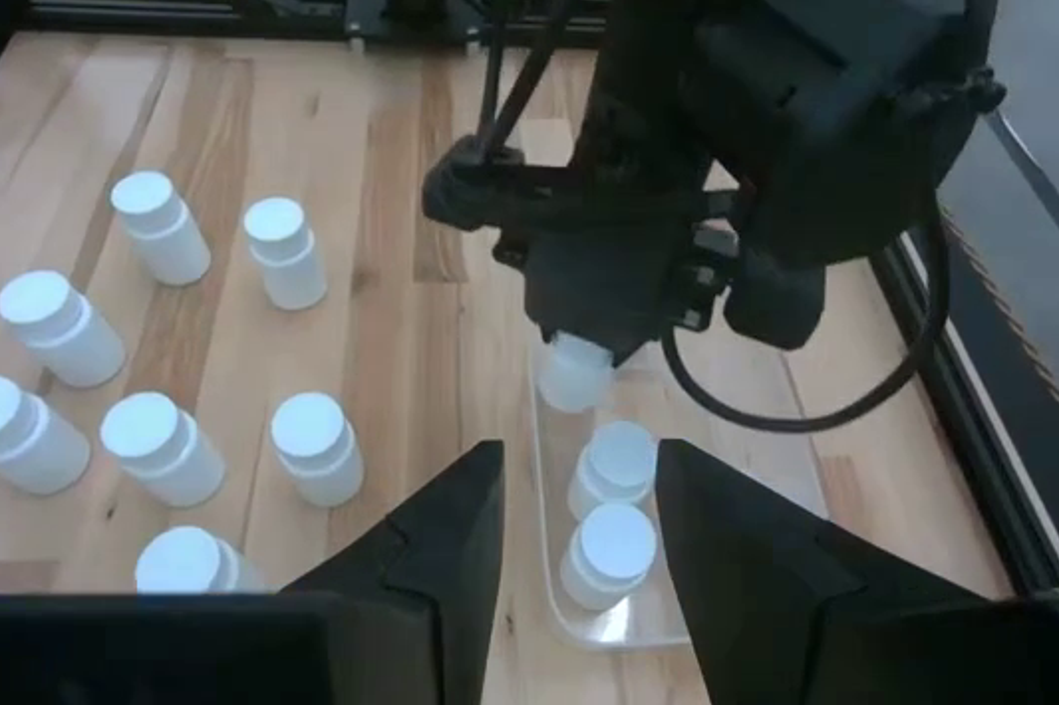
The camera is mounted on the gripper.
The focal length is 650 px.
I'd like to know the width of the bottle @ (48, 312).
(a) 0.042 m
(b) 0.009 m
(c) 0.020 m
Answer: (a)
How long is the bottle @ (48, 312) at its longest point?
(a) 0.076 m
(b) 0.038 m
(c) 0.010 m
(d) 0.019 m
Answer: (a)
